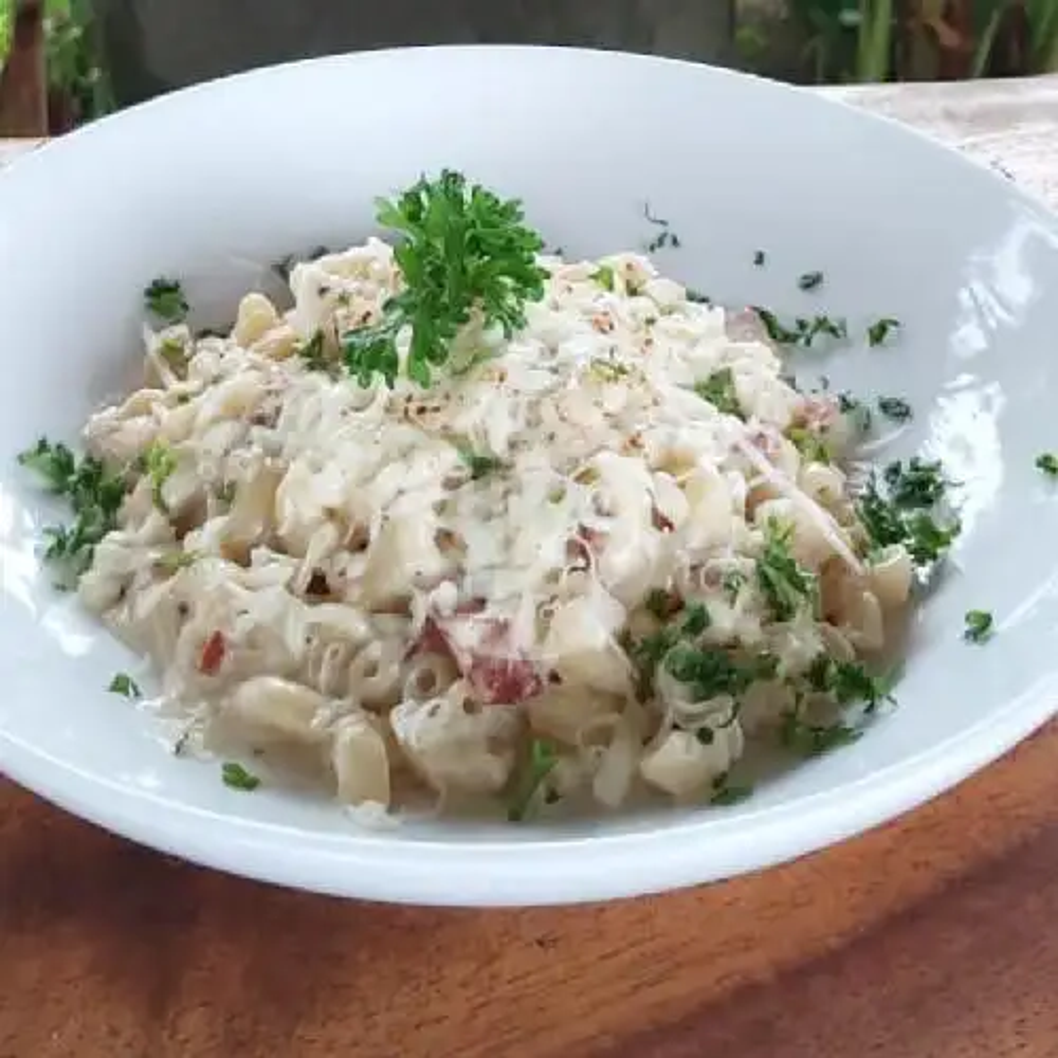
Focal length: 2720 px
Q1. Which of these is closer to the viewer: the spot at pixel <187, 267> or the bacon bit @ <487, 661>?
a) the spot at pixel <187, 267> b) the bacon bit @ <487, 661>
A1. b) the bacon bit @ <487, 661>

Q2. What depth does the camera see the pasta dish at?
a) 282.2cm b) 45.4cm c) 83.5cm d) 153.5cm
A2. b) 45.4cm

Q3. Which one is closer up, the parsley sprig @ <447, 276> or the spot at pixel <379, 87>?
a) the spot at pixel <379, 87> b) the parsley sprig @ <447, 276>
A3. b) the parsley sprig @ <447, 276>

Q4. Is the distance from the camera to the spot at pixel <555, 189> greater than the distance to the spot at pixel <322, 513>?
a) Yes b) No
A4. a) Yes

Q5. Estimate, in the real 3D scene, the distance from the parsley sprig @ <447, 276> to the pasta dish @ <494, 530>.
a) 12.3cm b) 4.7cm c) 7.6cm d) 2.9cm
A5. b) 4.7cm

